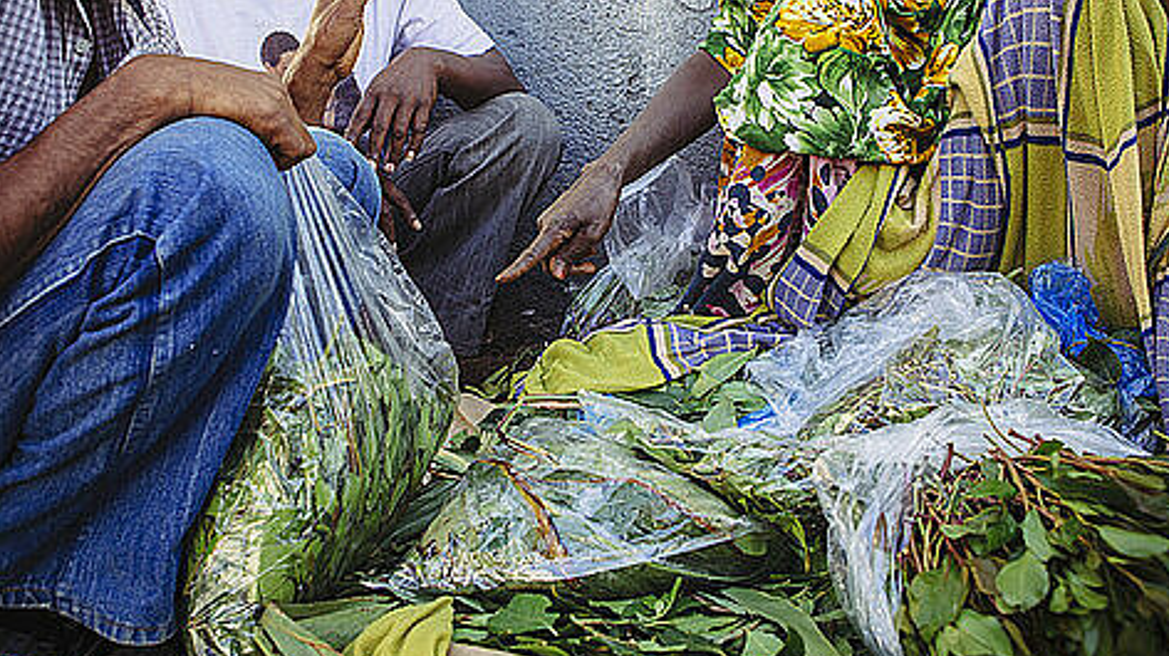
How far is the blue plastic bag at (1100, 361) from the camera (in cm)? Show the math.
Edge pixels: (1037, 266), (1155, 434)
Physical size ≈ 33.4 cm
Apparent size = √((1155 - 1037)² + (434 - 266)²) = 205 px
Focal length ≈ 1100 px
Depth = focal length · physical size / apparent size = 1100 · 33.4 / 205 = 179.2 cm
